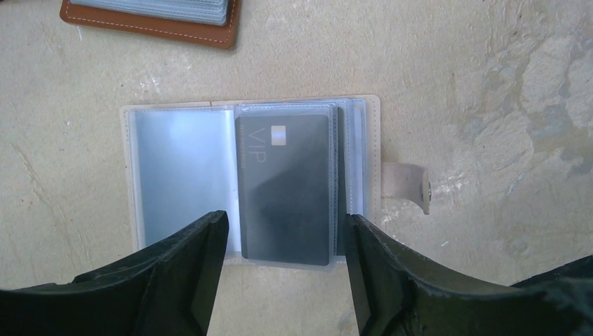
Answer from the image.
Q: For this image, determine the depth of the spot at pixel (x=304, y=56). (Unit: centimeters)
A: About 18.0 centimeters.
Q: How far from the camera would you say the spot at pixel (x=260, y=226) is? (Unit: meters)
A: About 0.179 meters.
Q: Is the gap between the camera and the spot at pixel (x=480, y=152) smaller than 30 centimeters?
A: Yes.
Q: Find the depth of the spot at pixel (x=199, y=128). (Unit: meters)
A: About 0.180 meters.
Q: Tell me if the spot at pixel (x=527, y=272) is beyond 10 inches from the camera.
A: No.
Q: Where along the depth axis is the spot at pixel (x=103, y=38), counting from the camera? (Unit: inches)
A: About 7.3 inches.
